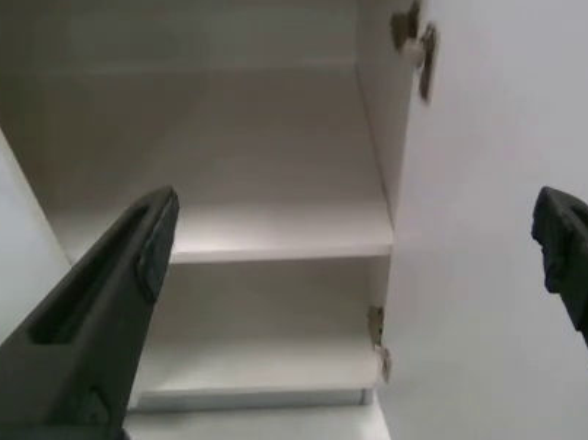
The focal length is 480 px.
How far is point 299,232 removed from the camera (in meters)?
0.543

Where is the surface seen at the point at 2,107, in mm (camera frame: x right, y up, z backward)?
(-470, 183, -790)

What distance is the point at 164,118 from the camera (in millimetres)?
740

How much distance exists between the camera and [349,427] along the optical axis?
2.538 ft

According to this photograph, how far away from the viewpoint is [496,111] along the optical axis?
26.9 centimetres

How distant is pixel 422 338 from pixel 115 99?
0.616 m

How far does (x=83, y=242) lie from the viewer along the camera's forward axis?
548 millimetres

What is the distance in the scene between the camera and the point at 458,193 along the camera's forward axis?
33.4cm

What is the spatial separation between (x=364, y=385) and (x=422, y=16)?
0.534 meters

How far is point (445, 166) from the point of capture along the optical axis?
350 millimetres

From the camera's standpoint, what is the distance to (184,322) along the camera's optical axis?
0.792m

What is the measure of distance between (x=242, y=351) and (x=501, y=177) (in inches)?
22.26

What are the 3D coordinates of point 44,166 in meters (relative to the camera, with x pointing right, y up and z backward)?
(-0.341, 0.073, -0.668)

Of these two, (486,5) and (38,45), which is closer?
(486,5)

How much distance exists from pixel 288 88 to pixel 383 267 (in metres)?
0.358

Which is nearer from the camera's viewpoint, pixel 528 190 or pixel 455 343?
pixel 528 190

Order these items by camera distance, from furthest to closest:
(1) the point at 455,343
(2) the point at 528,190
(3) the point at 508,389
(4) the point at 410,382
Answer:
(4) the point at 410,382
(1) the point at 455,343
(3) the point at 508,389
(2) the point at 528,190

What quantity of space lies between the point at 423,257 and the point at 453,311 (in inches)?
2.52

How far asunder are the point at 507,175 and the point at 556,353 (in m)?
0.101

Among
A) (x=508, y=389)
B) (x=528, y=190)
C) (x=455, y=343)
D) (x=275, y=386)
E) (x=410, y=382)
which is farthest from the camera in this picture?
(x=275, y=386)

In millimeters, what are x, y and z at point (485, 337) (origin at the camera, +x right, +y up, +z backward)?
(132, -82, -323)

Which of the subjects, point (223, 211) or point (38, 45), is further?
point (38, 45)

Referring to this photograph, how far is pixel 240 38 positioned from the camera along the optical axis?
2.673ft
